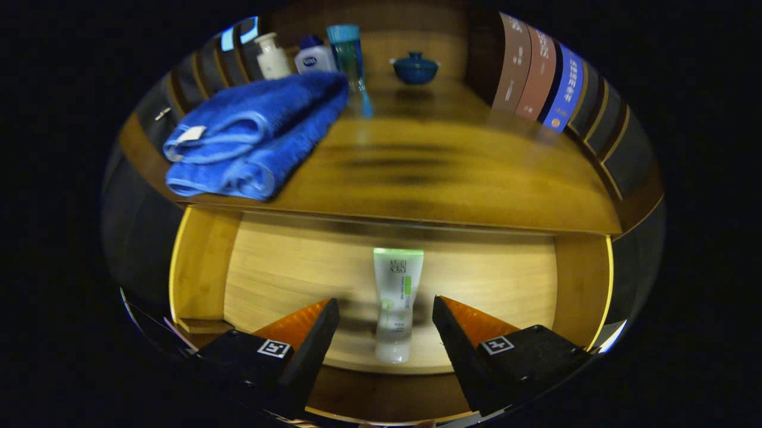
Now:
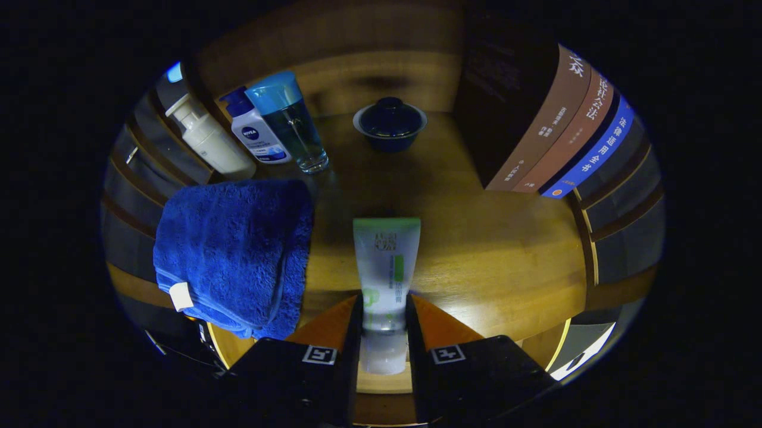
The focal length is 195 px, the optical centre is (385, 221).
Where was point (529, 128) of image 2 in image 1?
[504, 57]
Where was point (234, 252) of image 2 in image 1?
[279, 95]
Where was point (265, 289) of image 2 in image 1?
[293, 109]
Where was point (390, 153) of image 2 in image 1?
[414, 88]
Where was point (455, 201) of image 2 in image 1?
[466, 111]
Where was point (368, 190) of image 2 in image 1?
[395, 101]
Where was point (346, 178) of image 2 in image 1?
[378, 96]
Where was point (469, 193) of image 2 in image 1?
[478, 110]
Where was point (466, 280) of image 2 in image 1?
[486, 151]
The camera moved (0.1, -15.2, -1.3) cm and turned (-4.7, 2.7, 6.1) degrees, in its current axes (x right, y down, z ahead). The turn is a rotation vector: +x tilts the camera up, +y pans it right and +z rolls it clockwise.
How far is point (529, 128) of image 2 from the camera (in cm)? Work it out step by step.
Match in image 1: (504, 57)
Lens distortion: too large to triangulate
Depth ~ 9.3 cm
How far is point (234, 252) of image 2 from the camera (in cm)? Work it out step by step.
Match in image 1: (279, 95)
Lens distortion: too large to triangulate
Depth ~ 11.3 cm
